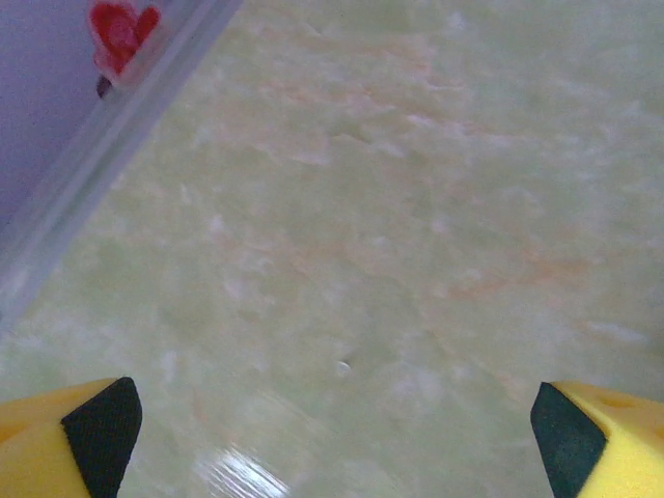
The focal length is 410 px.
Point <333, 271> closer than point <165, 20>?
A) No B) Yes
B

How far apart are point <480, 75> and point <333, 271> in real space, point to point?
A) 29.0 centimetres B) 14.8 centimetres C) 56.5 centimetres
B

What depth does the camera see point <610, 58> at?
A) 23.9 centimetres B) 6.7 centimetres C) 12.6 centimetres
A

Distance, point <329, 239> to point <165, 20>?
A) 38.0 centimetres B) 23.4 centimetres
B

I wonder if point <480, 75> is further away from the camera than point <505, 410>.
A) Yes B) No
A

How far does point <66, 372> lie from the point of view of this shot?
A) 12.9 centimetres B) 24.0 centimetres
B

